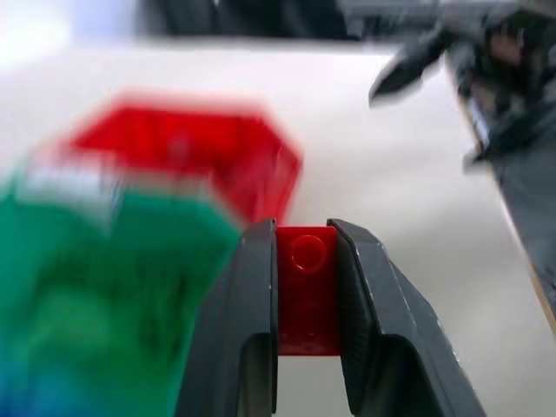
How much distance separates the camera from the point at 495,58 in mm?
237

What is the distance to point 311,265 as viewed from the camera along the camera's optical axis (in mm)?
81

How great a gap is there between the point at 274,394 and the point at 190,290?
0.166 metres

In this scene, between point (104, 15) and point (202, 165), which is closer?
point (202, 165)

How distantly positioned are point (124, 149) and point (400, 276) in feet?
0.992

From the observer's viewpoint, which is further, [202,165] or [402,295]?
[202,165]

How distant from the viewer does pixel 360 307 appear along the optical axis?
2.44 inches

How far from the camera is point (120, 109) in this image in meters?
0.310

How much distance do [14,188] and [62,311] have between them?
8.0cm

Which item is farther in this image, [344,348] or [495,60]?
[495,60]

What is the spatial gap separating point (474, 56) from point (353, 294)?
0.253m

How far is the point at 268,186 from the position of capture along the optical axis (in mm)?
266

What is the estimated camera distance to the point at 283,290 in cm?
8.1

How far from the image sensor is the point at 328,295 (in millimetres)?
80

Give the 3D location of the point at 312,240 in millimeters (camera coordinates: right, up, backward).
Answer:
(8, -7, -82)

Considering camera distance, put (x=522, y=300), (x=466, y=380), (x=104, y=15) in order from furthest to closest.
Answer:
(x=104, y=15) > (x=522, y=300) > (x=466, y=380)

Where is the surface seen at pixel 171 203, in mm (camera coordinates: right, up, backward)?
(-62, 4, -201)

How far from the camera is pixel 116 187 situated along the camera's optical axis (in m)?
0.212

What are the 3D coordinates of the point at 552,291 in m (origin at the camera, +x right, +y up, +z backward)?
(0.194, -0.058, -0.239)

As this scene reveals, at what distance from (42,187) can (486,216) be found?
0.343m

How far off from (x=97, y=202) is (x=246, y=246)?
17.9 centimetres

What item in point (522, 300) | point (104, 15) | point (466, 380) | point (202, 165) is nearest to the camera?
point (466, 380)

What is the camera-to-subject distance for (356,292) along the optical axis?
6.5cm
